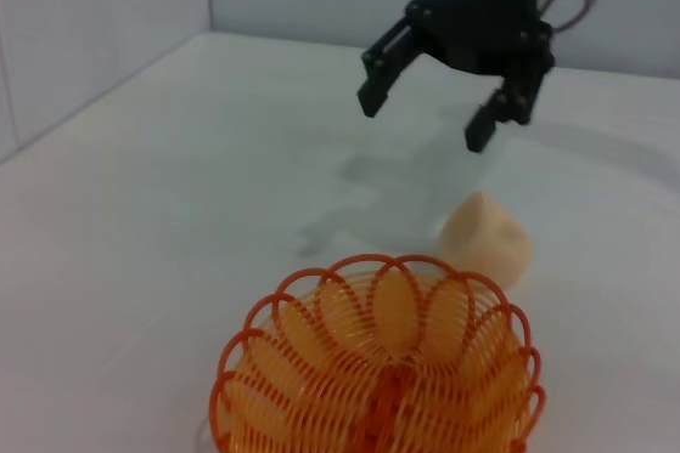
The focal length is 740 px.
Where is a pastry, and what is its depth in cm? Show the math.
Pixel: (487, 237)
Endpoints: (448, 219), (529, 260)
Apparent size = √((529 − 448)² + (260 − 219)²) = 91 px
Actual size ≈ 5.4 cm
Depth = focal length × actual size / apparent size = 740 × 5.4 / 91 = 43.9 cm
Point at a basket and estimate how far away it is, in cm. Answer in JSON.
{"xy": [382, 397], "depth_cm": 33.8}
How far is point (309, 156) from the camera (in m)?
0.614
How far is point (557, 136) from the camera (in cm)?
67.2
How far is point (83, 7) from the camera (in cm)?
64.7
